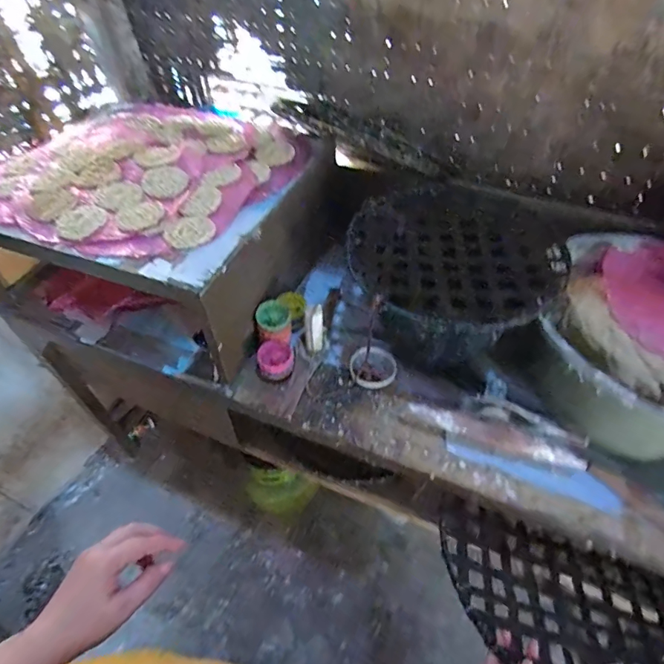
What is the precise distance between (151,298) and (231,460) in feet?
2.400

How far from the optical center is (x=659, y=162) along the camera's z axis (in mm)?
838

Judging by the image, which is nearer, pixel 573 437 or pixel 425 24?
pixel 573 437

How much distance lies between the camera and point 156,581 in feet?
1.286

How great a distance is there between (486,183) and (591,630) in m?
0.898

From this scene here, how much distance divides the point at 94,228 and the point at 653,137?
1.040 meters

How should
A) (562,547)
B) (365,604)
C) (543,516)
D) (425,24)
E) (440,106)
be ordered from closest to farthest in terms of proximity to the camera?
(543,516)
(562,547)
(425,24)
(440,106)
(365,604)

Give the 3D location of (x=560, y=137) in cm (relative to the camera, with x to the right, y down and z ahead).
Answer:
(48.6, -41.3, 90.3)

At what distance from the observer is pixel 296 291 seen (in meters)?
0.961

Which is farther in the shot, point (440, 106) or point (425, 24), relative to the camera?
point (440, 106)

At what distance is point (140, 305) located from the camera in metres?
0.923

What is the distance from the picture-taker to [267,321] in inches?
30.97

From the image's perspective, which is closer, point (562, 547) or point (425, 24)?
point (562, 547)

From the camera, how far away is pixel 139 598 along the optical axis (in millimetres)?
374

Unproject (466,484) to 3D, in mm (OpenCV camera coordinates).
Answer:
(211, 239, 664)

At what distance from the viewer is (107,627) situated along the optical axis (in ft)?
1.159

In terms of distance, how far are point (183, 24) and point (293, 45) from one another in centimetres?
33.8

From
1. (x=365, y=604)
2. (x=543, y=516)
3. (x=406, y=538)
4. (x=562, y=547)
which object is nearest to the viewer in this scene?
(x=543, y=516)

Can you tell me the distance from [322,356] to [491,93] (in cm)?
65.7

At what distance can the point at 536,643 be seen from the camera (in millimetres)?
578

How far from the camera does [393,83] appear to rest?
3.190 ft

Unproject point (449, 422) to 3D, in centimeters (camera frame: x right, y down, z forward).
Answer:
(18.6, 14.4, 67.2)

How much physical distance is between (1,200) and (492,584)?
3.382ft
